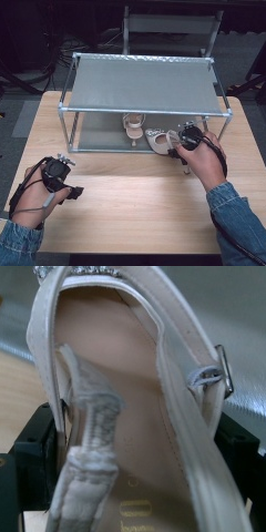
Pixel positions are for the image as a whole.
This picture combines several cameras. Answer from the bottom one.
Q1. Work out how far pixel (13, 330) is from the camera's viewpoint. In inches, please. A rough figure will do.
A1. It's roughly 7 in from the lens.

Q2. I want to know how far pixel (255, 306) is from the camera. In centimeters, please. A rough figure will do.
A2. Its depth is about 19 cm.

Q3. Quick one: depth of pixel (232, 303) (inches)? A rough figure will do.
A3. Maybe 7 in.

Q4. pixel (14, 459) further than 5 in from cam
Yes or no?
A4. No

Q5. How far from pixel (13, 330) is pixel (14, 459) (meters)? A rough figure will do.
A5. I'd say 0.13 m.

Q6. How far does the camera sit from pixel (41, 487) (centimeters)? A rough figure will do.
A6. It's 7 cm away.

